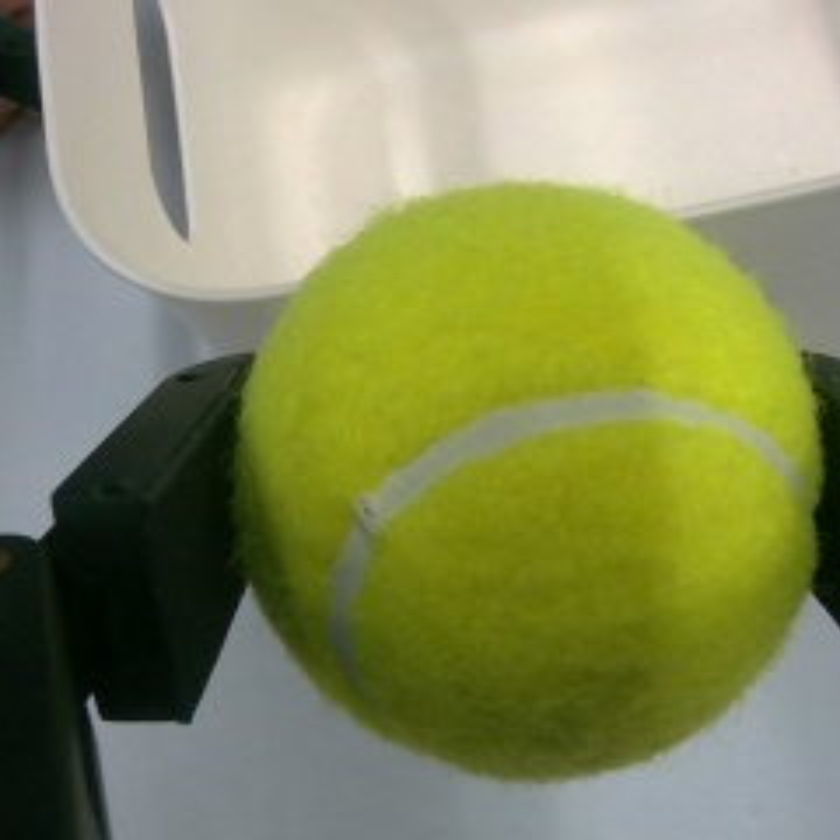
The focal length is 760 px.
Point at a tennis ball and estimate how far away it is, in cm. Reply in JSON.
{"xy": [530, 463], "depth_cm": 7.0}
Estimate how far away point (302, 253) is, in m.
0.28
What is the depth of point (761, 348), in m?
0.08
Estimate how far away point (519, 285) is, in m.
0.07
